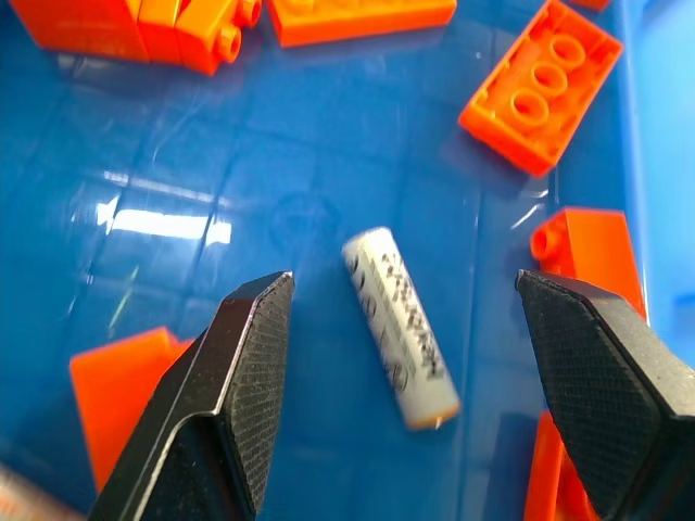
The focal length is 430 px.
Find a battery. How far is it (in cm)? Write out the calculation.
Position in the image: (408, 350)
Edge pixels: (362, 234), (438, 426)
Apparent span = √((438 − 362)² + (426 − 234)²) = 206 px
True span ≈ 5.1 cm
Distance = focal length × true span ÷ apparent span = 430 × 5.1 ÷ 206 = 10.6 cm
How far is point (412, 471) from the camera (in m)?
0.103
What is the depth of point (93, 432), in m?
0.083
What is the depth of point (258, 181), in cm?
12.5
